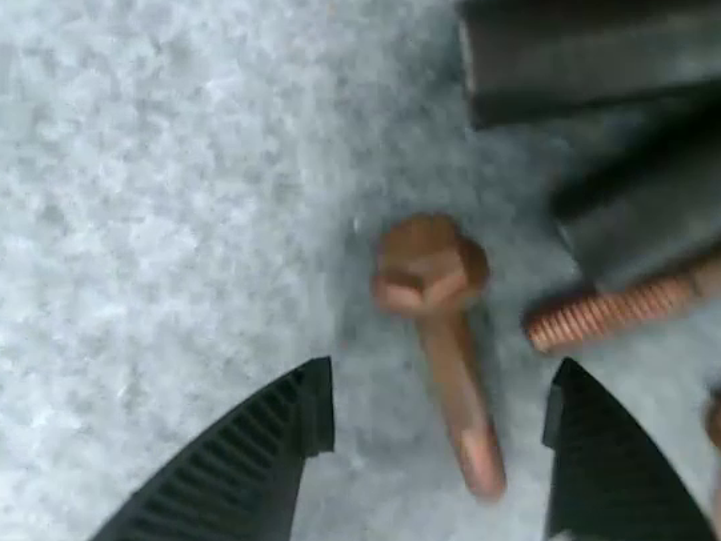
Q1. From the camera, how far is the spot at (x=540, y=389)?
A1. 0.131 m

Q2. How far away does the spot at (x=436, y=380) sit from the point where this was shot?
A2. 0.119 m

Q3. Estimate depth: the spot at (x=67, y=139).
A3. 0.110 m

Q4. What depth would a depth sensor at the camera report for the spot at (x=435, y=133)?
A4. 0.102 m

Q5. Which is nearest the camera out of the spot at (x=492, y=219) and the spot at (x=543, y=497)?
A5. The spot at (x=492, y=219)

